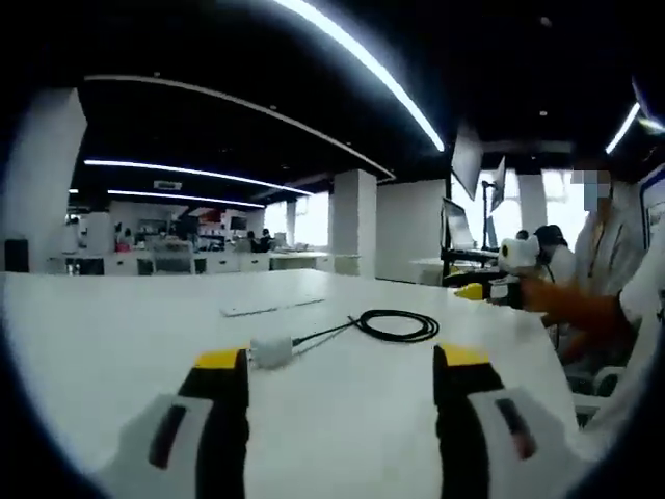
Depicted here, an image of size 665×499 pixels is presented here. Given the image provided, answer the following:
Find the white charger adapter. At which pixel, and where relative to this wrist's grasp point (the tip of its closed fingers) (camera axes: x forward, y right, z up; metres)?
(271, 351), offset (0.125, -0.081, -0.081)

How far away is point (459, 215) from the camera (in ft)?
3.348

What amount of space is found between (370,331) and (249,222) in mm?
6492

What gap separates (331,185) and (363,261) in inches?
92.32

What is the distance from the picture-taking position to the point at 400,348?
0.308 m

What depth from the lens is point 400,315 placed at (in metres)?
0.469

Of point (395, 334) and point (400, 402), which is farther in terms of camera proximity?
point (395, 334)

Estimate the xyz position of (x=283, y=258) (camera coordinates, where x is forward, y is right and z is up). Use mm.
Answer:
(3296, -825, -143)

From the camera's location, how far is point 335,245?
203.99 inches

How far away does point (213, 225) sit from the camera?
17.270ft

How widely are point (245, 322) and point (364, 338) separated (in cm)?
23.1

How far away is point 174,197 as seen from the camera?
474.0cm

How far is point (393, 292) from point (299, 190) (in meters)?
5.729

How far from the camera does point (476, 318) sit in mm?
411

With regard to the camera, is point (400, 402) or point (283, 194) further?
point (283, 194)

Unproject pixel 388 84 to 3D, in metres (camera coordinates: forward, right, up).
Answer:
(1.798, 0.541, 1.736)

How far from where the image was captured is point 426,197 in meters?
4.954

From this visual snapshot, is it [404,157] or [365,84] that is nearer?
[365,84]
